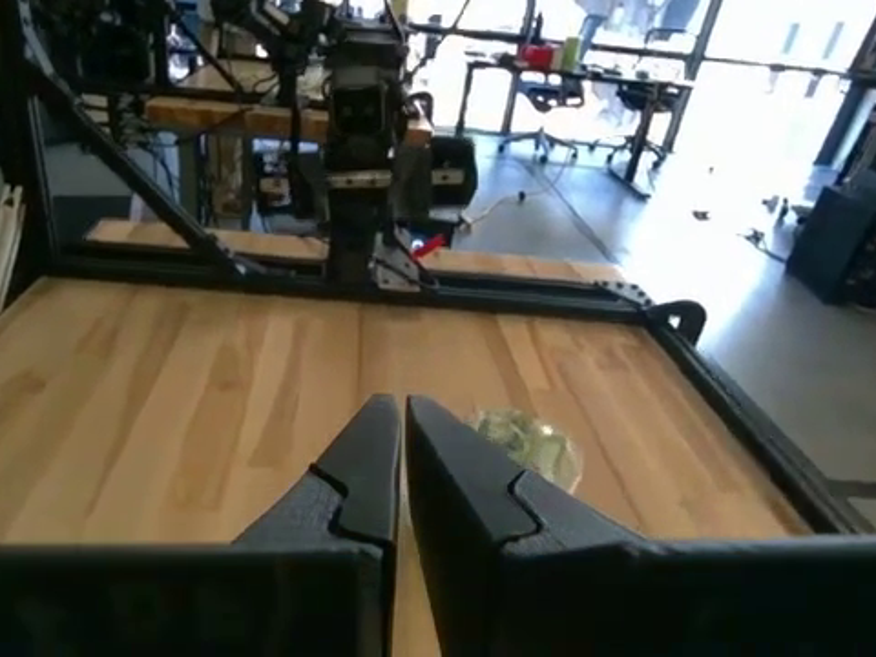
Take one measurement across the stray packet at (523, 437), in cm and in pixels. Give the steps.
Physical size ≈ 8.2 cm
Edge pixels: (480, 412), (581, 471)
Apparent size = sqrt((581 - 480)^2 + (471 - 412)^2) = 117 px
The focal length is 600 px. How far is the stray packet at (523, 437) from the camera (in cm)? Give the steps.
Distance from the camera = focal length * physical size / apparent size = 600 * 8.2 / 117 = 42.1 cm
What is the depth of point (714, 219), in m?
3.83
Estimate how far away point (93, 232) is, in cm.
79.1
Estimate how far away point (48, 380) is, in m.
0.52
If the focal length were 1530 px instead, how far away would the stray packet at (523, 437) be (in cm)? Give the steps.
Distance from the camera = focal length * physical size / apparent size = 1530 * 8.2 / 117 = 107.2 cm
